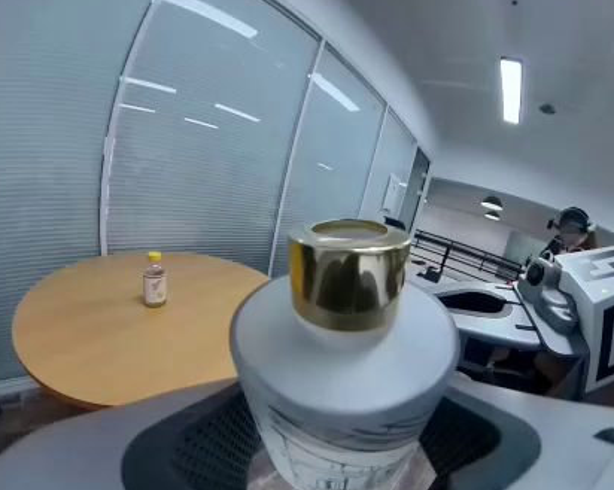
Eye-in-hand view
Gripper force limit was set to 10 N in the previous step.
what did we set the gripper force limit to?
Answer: 10 N
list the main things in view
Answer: A large white bottle with a shiny gold cap, a small bottle with a yellow cap on a round table, glass partitions with blinds, ceiling lights, a dark railing and some white and grey robotic equipment.
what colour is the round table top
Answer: It's a light wood colour, tan to orange-brown.
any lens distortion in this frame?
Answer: Yes, it's a wide-angle view with straight edges like the wall frames visibly bent.
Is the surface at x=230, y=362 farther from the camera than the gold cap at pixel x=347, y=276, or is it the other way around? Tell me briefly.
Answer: The surface at x=230, y=362 sits farther back.
